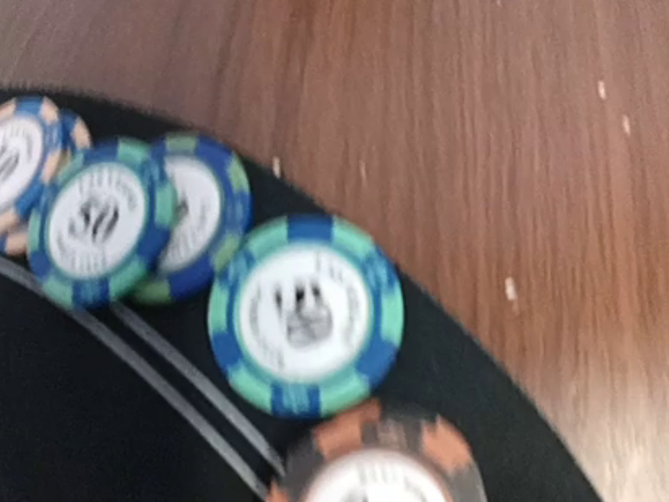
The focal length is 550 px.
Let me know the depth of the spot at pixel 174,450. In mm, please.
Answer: Roughly 104 millimetres.
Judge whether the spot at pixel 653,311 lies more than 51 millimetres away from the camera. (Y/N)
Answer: Y
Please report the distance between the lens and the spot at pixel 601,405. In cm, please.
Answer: 9.9 centimetres, roughly.
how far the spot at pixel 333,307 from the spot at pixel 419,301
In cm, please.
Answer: Around 1.8 centimetres.
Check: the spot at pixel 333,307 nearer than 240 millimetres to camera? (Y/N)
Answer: Y
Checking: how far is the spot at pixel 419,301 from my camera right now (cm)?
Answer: Depth: 10.9 centimetres.
